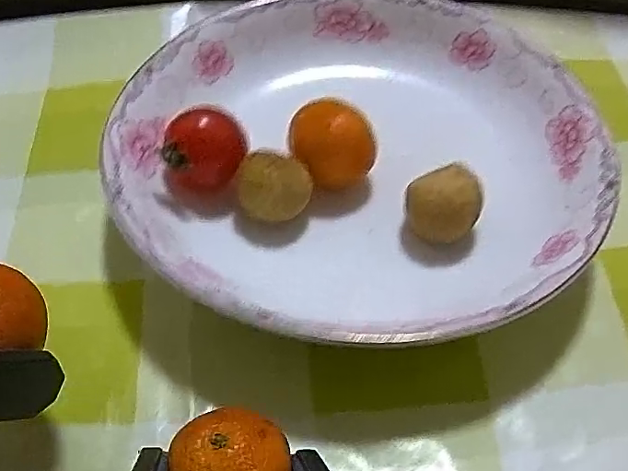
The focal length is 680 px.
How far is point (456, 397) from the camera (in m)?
0.202
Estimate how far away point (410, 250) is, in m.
0.228
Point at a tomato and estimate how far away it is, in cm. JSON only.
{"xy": [204, 149], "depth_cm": 22.9}
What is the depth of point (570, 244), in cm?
19.5
